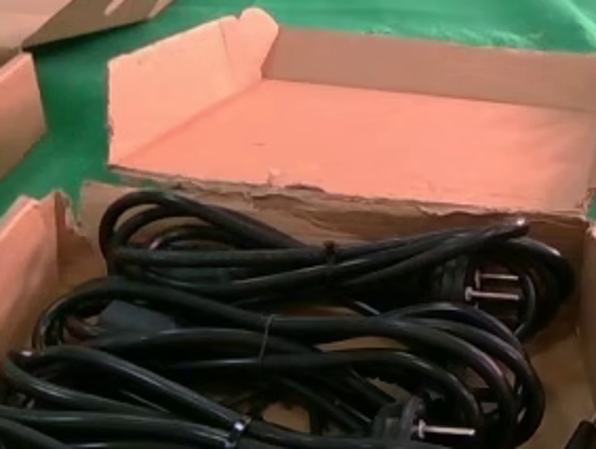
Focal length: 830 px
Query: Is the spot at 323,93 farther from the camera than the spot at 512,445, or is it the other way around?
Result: The spot at 323,93
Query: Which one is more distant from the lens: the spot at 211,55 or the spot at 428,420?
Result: The spot at 211,55
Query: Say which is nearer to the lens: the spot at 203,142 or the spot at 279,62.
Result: The spot at 203,142
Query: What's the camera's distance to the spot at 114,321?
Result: 33.3 cm
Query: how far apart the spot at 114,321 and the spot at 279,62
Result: 25.9 cm
